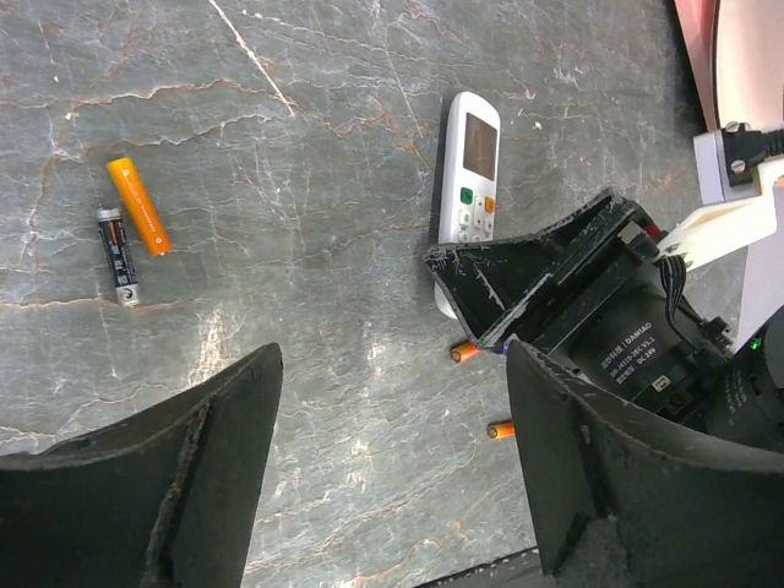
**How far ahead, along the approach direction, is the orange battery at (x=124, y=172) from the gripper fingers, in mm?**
91 mm

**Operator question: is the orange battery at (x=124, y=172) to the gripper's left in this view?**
yes

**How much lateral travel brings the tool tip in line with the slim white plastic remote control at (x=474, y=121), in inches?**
right 2.1 in

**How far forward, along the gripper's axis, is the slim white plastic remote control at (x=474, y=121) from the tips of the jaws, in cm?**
20.6 cm

